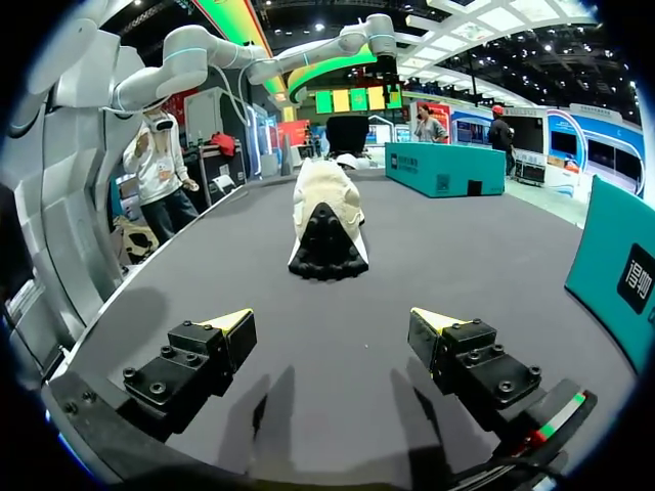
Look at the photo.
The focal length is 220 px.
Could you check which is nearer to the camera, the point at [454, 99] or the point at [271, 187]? the point at [271, 187]
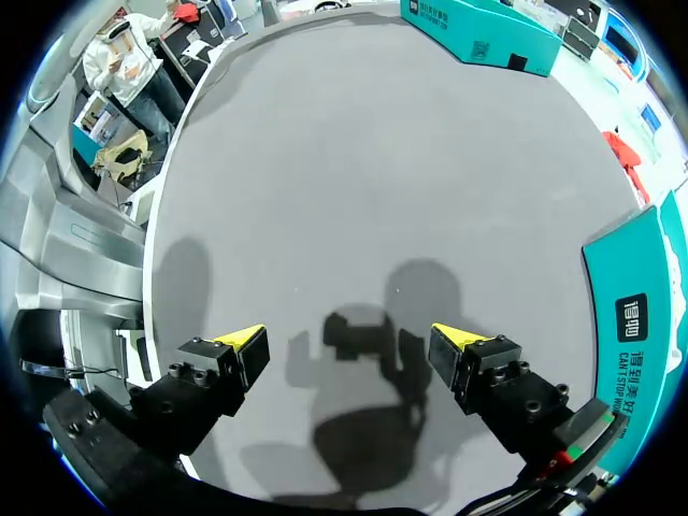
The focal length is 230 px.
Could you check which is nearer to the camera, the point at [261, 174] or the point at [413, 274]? the point at [413, 274]
